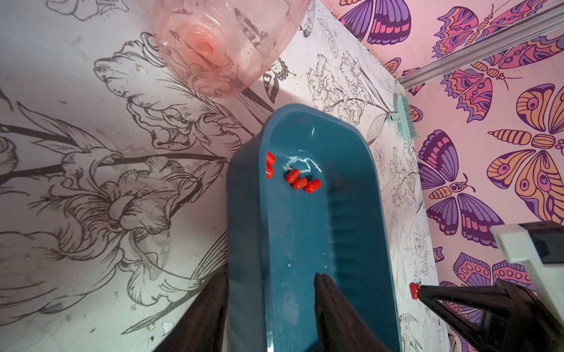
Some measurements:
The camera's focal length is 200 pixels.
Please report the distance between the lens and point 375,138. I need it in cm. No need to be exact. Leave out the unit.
40

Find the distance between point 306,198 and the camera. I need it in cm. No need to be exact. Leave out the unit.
22

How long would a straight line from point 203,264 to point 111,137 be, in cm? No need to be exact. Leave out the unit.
10

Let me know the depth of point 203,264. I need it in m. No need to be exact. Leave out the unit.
0.14

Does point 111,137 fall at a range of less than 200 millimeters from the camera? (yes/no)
yes

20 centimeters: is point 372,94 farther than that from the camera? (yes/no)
yes

